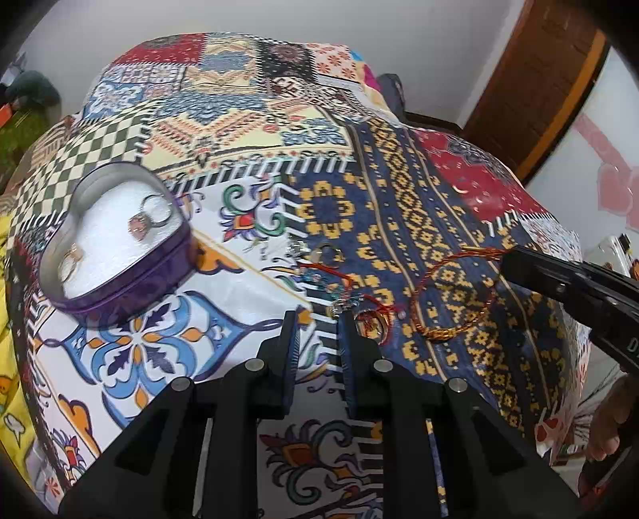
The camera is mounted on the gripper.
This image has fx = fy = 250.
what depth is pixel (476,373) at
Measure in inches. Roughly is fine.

About 5 in from the camera.

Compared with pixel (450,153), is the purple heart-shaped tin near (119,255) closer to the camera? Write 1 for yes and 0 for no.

1

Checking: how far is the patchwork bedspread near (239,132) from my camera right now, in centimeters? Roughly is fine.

Somewhere near 17 cm.

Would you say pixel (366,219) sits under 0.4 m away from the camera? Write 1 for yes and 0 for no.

1

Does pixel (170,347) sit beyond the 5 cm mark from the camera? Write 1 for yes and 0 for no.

1

